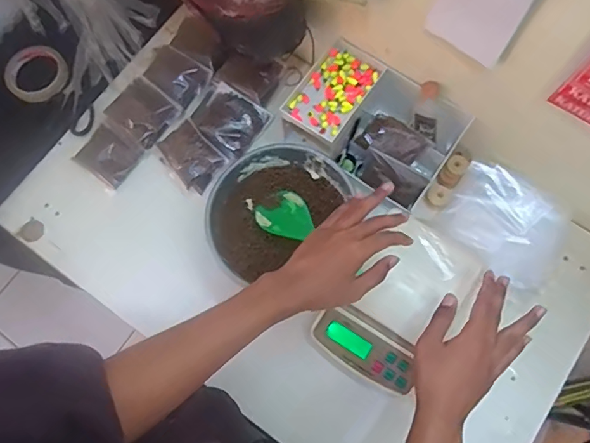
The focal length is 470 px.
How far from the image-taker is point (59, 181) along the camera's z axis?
73.8cm

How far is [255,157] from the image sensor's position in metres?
0.647

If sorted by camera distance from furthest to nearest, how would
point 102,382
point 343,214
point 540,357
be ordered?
point 540,357, point 343,214, point 102,382

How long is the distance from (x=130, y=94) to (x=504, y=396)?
0.709m

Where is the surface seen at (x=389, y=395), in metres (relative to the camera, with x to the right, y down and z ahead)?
(0.127, 0.234, 0.633)

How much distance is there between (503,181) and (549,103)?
0.151 meters

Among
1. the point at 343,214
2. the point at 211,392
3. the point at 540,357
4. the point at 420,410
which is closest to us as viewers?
the point at 420,410

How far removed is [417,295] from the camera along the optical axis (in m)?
0.637

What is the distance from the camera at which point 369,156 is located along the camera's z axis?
2.206 ft

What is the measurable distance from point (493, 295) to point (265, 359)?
30.6 cm

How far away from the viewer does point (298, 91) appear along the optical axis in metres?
0.676

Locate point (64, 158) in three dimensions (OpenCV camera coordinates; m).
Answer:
(-0.362, -0.098, 0.746)

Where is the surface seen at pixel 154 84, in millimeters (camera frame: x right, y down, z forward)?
(-224, -219, 758)

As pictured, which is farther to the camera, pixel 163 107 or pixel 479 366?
pixel 163 107

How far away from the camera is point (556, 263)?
685 millimetres

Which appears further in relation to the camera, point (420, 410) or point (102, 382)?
point (420, 410)

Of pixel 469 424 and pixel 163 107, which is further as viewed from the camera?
pixel 163 107

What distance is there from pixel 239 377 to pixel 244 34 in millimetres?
468

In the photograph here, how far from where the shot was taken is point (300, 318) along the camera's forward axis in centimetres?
64.2

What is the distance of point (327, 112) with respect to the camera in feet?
2.198

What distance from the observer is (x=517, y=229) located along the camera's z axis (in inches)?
25.96

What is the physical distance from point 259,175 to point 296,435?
1.170 ft

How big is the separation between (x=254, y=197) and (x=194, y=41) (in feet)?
1.057
